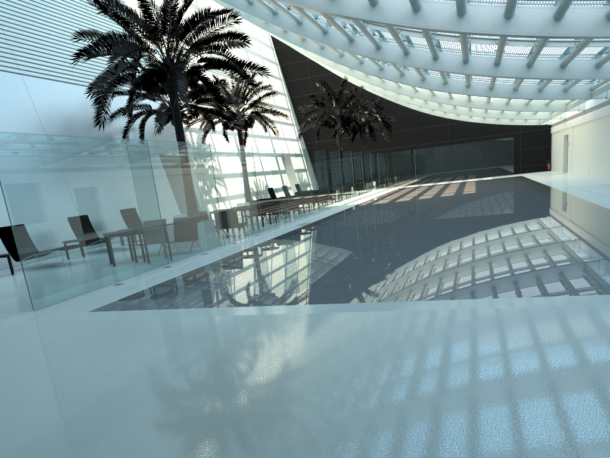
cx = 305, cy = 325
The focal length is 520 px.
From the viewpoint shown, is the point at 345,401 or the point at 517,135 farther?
the point at 517,135

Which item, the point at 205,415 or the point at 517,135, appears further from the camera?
the point at 517,135

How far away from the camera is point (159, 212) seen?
11.3m

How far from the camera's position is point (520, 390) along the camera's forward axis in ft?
11.4

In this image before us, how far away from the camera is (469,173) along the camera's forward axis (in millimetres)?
39055

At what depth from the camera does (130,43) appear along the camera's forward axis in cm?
1240

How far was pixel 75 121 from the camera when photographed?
60.7ft

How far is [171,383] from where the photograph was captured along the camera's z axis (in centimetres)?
435

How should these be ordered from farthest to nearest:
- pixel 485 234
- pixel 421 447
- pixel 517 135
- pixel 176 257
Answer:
pixel 517 135 → pixel 176 257 → pixel 485 234 → pixel 421 447

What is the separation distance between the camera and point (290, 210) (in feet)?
63.3

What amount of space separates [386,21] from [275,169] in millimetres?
7192

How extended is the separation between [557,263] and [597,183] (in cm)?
1661

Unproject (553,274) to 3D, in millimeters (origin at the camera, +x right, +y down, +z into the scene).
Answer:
(3244, -668, 6790)

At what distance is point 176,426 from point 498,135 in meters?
41.3

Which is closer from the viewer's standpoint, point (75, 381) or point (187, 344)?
point (75, 381)

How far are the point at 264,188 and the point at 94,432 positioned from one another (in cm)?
1434

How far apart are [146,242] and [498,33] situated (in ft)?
28.2

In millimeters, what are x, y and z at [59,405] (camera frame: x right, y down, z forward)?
(-1955, 638, 4143)

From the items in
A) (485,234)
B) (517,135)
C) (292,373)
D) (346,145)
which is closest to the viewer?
(292,373)

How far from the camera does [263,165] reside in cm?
1694

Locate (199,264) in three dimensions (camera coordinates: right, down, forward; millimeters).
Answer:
(-2291, -1334, 11319)

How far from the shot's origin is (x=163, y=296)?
8339 millimetres

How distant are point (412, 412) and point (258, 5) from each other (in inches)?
737
